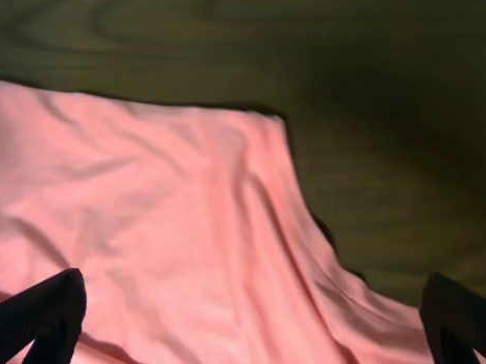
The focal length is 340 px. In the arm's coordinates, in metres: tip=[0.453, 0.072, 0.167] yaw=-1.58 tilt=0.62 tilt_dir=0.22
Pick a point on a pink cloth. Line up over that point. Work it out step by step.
Pink cloth: at (141, 192)
Going straight down, the gripper lands at: (288, 258)
Error right in the picture ≈ -0.122 m
Error up in the picture ≈ 0.051 m
Picture right, in the arm's axes = (cos(yaw), sin(yaw)) = (cos(-1.58), sin(-1.58)) = (-0.009, -1.000)
Picture up, in the arm's axes = (-sin(yaw), cos(yaw)) = (1.000, -0.009)
Move = error right × picture right + error up × picture up = -0.122 × (-0.009, -1.000) + 0.051 × (1.000, -0.009) = (0.052, 0.122) m
Goal = tip + move = (0.453, 0.072) + (0.052, 0.122) = (0.505, 0.194) m
Length of the move = √(0.052² + 0.122²) = 0.133 m
Already lined up (within 0.02 m)? 0.133 ≥ 0.02, so no
